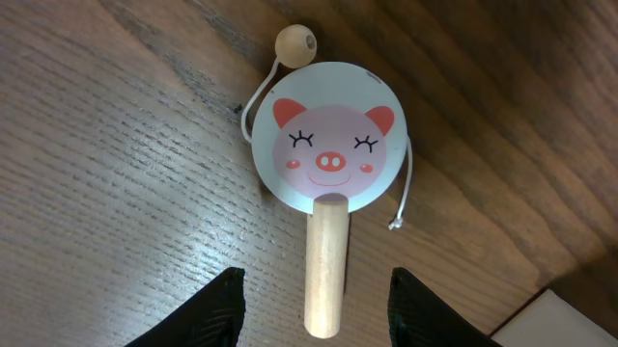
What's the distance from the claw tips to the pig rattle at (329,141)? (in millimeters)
45 mm.
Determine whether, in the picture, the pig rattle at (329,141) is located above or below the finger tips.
Above.
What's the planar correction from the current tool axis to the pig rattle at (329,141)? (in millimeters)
Right by 7 mm and up by 38 mm.
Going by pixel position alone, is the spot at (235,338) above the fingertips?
No.
